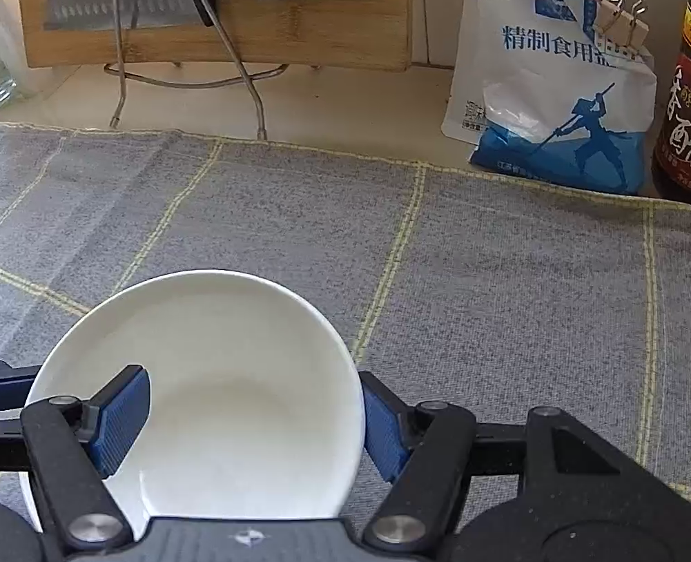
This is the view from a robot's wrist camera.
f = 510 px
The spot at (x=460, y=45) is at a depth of 31.4 cm.
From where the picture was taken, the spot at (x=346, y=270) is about 27.7 cm away.
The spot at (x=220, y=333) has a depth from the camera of 15.8 cm.
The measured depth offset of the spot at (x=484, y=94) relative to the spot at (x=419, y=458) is 22.1 cm.
